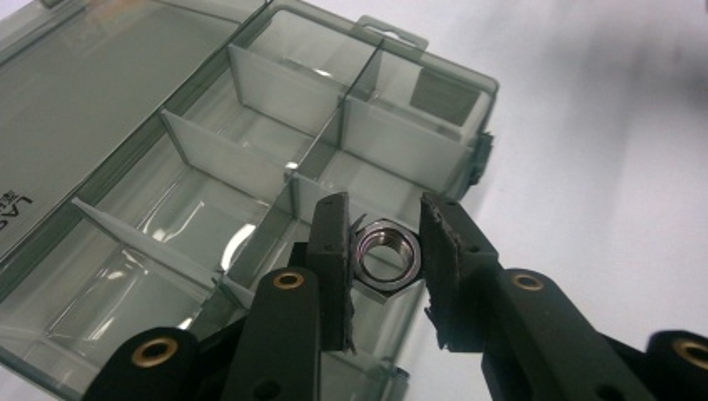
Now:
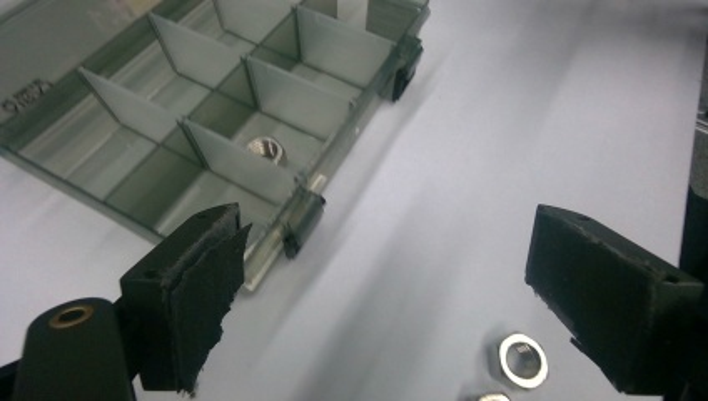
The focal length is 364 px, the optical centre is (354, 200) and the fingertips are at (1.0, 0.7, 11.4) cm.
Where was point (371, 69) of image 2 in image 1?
[439, 174]
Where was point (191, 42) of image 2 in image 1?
[215, 145]
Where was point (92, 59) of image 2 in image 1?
[90, 179]
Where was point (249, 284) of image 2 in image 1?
out of view
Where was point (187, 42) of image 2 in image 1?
[210, 144]
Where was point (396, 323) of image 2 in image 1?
out of view
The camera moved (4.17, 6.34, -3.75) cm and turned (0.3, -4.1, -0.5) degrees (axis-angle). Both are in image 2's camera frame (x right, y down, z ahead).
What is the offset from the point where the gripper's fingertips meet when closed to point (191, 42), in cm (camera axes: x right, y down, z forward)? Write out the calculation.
Match in image 1: (215, 145)
Lens distortion: small
Without the rotation = (215, 145) rotated by (-0.3, 4.1, 0.5) degrees = (245, 147)
Shift in y = 147 - 42 = 105 px
Pixels from centre = 147 - 200 = -53 px
Depth = (focal length * move down - pixels from centre * move ahead) / shift = (364 * 6.34 - (-53) * (-3.75)) / 105 = (2307.76 - 198.75) / 105 = 2109.01 / 105 = 20.1 cm
Right of the camera = (x - centre x) * depth / focal length = (191 - 354) * 20.1 / 364 = -9.0 cm
Down from the camera = (y - centre y) * depth / focal length = (42 - 200) * 20.1 / 364 = -8.7 cm
Offset = (right, down, depth) - fingertips = (-9.0, -8.7, 20.1) - (1.0, 0.7, 11.4) = (-10.0, -9.4, 8.7) cm
Between the fingers? no
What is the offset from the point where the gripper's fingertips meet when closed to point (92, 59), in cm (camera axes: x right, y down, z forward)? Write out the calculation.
Match in image 1: (90, 179)
Lens distortion: small
Without the rotation = (90, 179) rotated by (-0.3, 4.1, 0.5) degrees = (128, 180)
Shift in y = 180 - 59 = 121 px
Pixels from centre = 180 - 200 = -20 px
Depth = (focal length * move down - pixels from centre * move ahead) / shift = (364 * 6.34 - (-20) * (-3.75)) / 121 = (2307.76 - 75) / 121 = 2232.76 / 121 = 18.5 cm
Right of the camera ~ -13.5 cm
Down from the camera ~ -7.3 cm
Offset = (right, down, depth) - fingertips = (-13.5, -7.3, 18.5) - (1.0, 0.7, 11.4) = (-14.5, -8.0, 7.1) cm
Between the fingers? no
